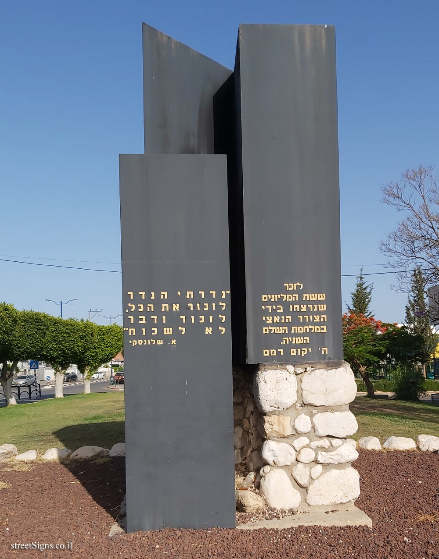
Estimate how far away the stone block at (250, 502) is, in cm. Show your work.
Edge pixels: (235, 501), (265, 502)
Real size ≈ 29.8 cm
Apparent size = √((265 - 235)² + (502 - 501)²) = 30 px
Focal length ≈ 520 px
Distance from the camera = focal length × real size / apparent size = 520 × 29.8 / 30 = 516.5 cm
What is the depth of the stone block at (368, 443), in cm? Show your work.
Edge pixels: (357, 443), (381, 444)
Real size ≈ 36.7 cm
Apparent size = √((381 - 357)² + (444 - 443)²) = 24 px
Distance from the camera = focal length × real size / apparent size = 520 × 36.7 / 24 = 795.2 cm
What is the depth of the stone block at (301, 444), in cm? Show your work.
Edge pixels: (293, 447), (307, 438)
Real size ≈ 17.5 cm
Apparent size = √((307 - 293)² + (447 - 438)²) = 17 px
Distance from the camera = focal length × real size / apparent size = 520 × 17.5 / 17 = 535.3 cm
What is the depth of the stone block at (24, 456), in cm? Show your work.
Edge pixels: (15, 458), (37, 454)
Real size ≈ 35.1 cm
Apparent size = √((37 - 15)² + (458 - 454)²) = 22 px
Distance from the camera = focal length × real size / apparent size = 520 × 35.1 / 22 = 829.6 cm
